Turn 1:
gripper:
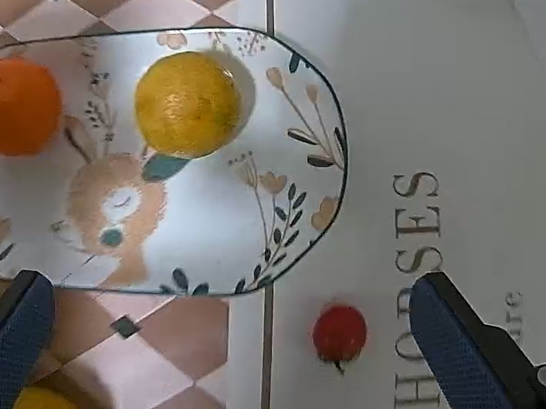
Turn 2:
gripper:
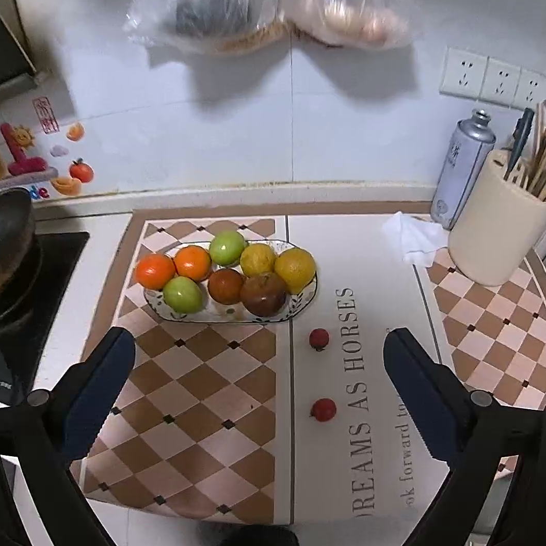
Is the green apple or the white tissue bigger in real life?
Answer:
the white tissue
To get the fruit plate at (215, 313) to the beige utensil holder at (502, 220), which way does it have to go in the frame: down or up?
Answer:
up
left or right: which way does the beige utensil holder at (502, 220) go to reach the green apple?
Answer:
left
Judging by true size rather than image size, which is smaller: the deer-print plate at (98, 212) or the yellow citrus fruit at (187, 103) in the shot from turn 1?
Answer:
the yellow citrus fruit
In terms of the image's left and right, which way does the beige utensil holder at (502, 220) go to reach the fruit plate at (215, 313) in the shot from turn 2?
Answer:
left
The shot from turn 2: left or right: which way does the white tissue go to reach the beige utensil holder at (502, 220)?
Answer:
right
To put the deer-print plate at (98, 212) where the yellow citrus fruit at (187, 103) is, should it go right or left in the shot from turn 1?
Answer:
right
